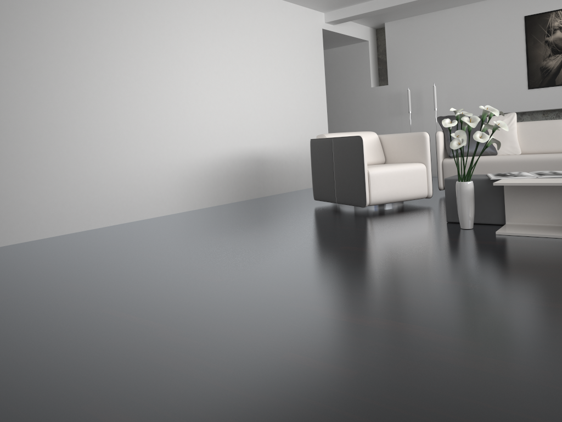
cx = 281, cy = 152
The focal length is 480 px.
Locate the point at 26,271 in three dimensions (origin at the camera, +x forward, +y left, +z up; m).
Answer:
(2.72, 1.44, -0.67)

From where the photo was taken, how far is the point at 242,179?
560 centimetres

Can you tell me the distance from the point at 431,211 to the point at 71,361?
3.13m

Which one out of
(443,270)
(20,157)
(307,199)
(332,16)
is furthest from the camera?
(332,16)

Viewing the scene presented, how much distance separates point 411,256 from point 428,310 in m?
0.80

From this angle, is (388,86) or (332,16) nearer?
(332,16)

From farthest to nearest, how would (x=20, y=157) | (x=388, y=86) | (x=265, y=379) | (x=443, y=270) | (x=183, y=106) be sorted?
(x=388, y=86) → (x=183, y=106) → (x=20, y=157) → (x=443, y=270) → (x=265, y=379)

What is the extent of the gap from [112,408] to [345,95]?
759 cm

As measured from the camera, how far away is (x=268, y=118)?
19.7 feet

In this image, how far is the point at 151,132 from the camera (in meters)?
4.64

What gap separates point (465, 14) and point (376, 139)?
340cm

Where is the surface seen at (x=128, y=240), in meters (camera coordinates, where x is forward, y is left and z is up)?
(3.50, 1.10, -0.63)

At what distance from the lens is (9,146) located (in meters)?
3.64

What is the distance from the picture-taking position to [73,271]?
267 centimetres

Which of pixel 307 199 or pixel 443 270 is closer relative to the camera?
pixel 443 270

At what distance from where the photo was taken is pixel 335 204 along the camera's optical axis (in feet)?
15.8

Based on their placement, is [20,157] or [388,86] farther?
[388,86]

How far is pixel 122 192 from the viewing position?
437 cm

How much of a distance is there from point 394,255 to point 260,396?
152 cm

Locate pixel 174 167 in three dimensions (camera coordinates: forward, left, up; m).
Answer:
(4.84, 1.06, -0.15)

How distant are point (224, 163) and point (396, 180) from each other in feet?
6.62

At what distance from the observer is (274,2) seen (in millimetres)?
6180

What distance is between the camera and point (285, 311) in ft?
5.98
